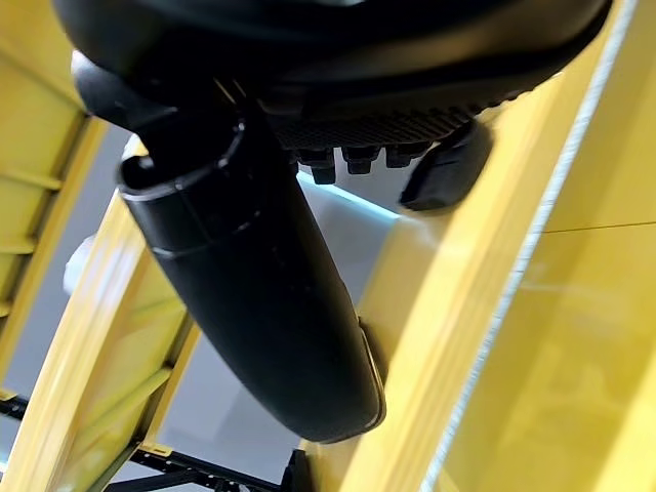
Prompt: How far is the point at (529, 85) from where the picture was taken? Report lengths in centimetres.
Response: 6.2 centimetres.

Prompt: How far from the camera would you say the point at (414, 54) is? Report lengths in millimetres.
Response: 54 millimetres.

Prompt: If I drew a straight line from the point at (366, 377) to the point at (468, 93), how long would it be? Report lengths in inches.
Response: 3.3 inches.

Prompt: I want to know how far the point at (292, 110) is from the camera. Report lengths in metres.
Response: 0.066 metres.

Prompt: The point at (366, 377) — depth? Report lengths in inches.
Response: 4.0 inches.

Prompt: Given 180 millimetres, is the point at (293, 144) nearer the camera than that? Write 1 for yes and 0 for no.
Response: 1

